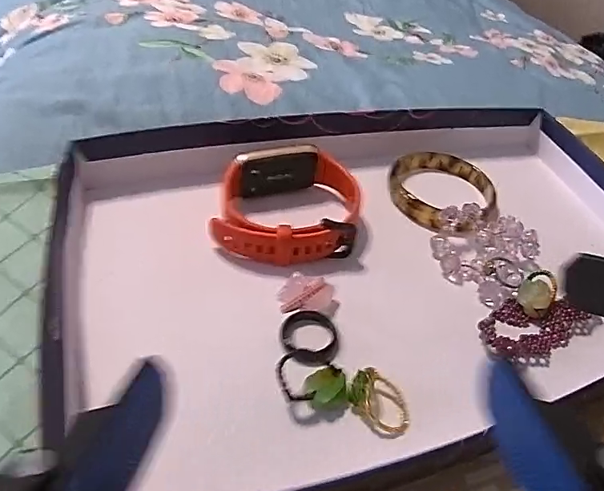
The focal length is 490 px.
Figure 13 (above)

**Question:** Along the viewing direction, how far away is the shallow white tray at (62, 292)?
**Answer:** 17.2 cm

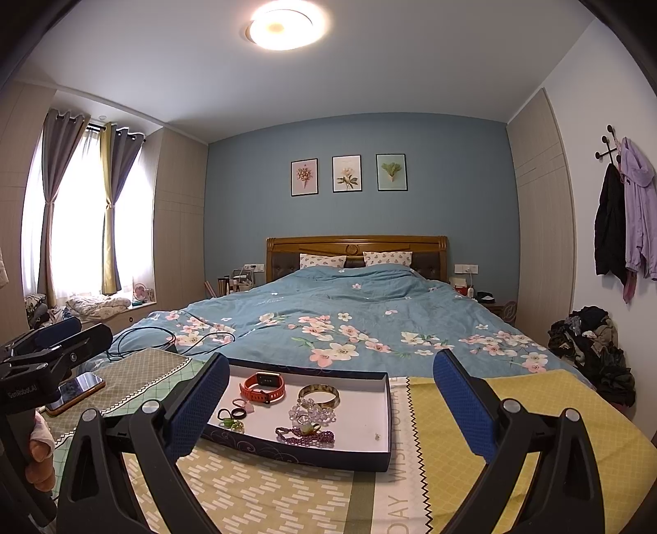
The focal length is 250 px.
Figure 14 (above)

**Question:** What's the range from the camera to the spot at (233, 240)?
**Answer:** 275.6 cm

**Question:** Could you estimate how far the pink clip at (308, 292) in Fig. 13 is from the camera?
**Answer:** 20.1 cm

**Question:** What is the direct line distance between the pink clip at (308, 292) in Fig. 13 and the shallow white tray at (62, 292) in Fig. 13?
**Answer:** 9.8 cm

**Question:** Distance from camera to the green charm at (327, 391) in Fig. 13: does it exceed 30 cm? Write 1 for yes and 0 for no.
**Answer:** 0

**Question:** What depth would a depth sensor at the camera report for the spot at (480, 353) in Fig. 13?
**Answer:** 19.0 cm

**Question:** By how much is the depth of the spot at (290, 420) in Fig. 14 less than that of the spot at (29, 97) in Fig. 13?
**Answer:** 10.7 cm

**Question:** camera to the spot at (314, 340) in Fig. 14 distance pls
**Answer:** 73.9 cm

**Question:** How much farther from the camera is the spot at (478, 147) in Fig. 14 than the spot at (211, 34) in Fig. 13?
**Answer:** 147.8 cm

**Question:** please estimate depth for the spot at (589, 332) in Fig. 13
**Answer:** 20.0 cm

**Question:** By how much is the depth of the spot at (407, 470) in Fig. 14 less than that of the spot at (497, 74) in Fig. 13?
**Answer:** 43.5 cm

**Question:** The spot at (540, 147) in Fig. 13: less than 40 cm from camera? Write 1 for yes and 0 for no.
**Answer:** 1

